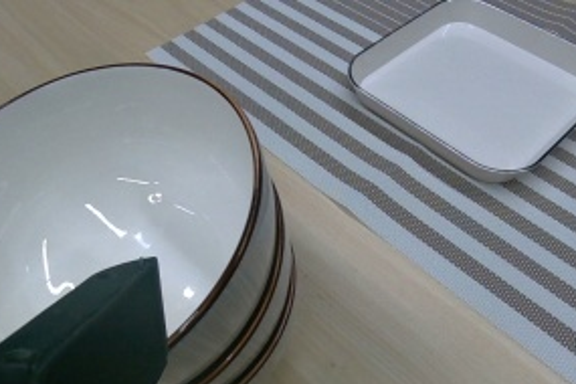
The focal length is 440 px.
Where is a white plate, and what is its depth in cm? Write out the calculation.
Pixel: (473, 79)
Edges: (403, 28), (563, 135)
Apparent span = √((563 - 403)² + (135 - 28)²) = 192 px
True span ≈ 14.7 cm
Depth = focal length · true span / apparent span = 440 · 14.7 / 192 = 33.7 cm
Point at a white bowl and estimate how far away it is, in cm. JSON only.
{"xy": [106, 174], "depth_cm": 17.9}
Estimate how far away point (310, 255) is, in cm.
25.6
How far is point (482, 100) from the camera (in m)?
0.320
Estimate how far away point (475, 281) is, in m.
0.245
